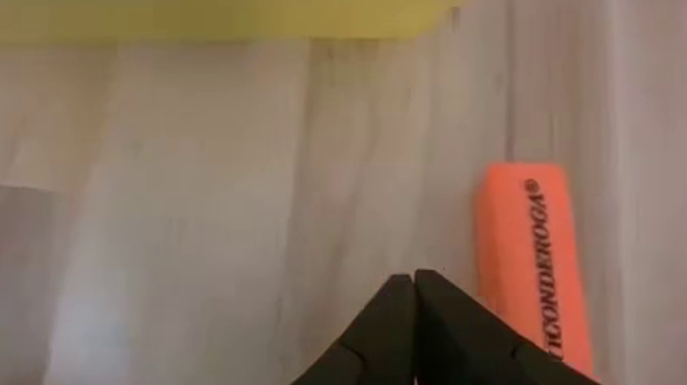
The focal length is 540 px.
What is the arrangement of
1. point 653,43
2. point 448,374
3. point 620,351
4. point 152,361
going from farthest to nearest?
1. point 653,43
2. point 620,351
3. point 152,361
4. point 448,374

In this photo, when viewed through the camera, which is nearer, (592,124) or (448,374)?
(448,374)

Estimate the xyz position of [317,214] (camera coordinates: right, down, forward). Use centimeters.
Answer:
(-0.6, 0.5, 12.5)

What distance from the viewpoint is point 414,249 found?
5.02 inches

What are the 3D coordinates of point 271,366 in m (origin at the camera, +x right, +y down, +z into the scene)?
(-0.015, 0.037, 0.114)

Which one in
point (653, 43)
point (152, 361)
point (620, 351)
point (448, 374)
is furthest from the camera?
point (653, 43)

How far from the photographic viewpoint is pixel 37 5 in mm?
108

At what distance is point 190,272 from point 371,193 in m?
0.045

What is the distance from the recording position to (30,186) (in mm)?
114

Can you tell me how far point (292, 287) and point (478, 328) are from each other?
2.08 inches

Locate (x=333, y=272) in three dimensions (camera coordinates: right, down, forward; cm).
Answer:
(-0.2, 1.8, 12.2)

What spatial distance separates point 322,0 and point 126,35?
1.79 inches

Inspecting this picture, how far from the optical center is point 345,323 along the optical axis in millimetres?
120

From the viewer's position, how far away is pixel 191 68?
12.8 cm

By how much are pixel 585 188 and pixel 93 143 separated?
12.3cm

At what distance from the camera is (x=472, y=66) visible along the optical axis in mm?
144

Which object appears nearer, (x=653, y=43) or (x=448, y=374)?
(x=448, y=374)

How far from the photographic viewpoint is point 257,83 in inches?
5.13

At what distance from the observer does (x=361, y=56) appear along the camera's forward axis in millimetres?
138

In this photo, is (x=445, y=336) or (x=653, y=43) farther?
(x=653, y=43)

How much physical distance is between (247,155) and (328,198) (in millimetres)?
21

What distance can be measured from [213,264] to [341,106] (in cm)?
4.9

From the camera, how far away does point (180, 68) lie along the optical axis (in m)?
0.127
